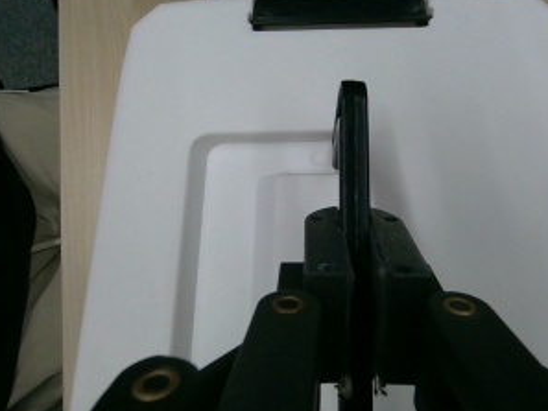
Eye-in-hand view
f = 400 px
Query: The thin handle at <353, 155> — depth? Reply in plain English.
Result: Estimated at 96mm.
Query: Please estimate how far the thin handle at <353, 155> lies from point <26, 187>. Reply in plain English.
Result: About 471mm.
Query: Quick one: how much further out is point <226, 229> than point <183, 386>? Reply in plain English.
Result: 88mm behind.
